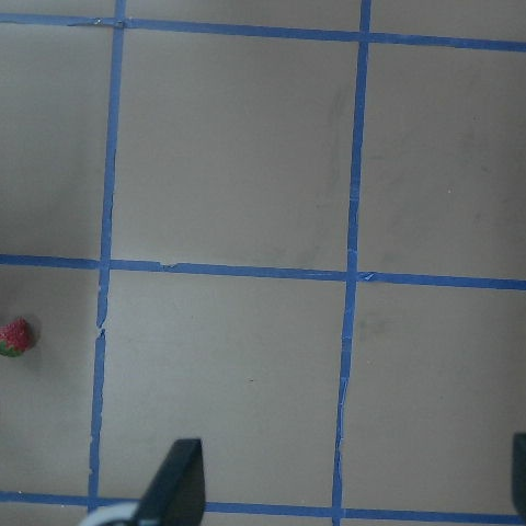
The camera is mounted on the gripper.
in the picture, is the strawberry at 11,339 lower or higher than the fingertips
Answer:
Higher.
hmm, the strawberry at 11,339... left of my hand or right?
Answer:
Left.
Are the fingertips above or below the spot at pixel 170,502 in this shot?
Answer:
Above.
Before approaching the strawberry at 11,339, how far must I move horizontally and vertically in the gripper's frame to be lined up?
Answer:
Left by 11.8 in; down by 1.7 in.
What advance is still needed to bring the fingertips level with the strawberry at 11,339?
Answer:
12.1 in.
